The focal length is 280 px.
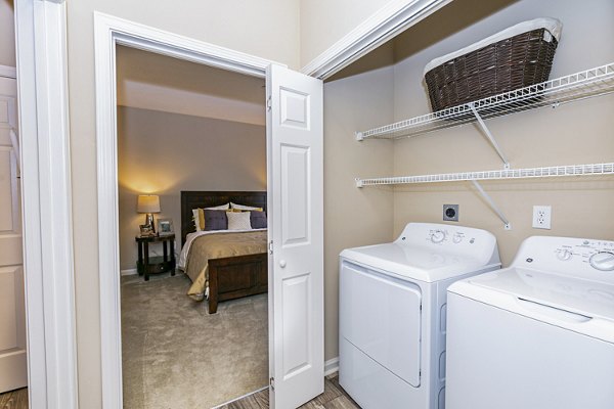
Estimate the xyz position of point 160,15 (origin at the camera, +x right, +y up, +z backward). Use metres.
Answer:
(-0.70, 0.90, -1.34)

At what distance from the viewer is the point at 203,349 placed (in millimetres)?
2279

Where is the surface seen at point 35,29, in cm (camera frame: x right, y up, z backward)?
(-107, 69, -110)

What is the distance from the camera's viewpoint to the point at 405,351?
1300mm

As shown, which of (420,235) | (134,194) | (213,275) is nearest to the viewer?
(420,235)

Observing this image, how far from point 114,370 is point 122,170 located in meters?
3.77

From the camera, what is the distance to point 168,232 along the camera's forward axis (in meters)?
4.49

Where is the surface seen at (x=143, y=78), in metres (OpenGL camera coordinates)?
(-1.74, 1.35, -2.99)

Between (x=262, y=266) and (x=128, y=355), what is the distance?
1.50 metres

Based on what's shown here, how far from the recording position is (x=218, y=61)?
1.50m

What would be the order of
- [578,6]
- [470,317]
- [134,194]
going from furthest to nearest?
[134,194] → [578,6] → [470,317]

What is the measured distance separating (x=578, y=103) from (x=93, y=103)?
2154 millimetres

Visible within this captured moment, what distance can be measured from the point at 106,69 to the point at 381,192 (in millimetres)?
1772

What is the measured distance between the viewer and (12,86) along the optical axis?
1.73m

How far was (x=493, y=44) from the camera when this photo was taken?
3.98 ft

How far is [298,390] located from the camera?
163cm

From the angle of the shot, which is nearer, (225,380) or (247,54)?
(247,54)

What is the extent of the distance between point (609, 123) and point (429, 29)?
1.21 meters

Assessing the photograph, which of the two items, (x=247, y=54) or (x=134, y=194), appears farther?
(x=134, y=194)

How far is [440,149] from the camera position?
1.88 metres

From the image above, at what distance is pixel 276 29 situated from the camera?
1.67 m

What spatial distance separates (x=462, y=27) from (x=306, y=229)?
1573 mm

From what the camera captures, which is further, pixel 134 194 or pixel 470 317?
pixel 134 194
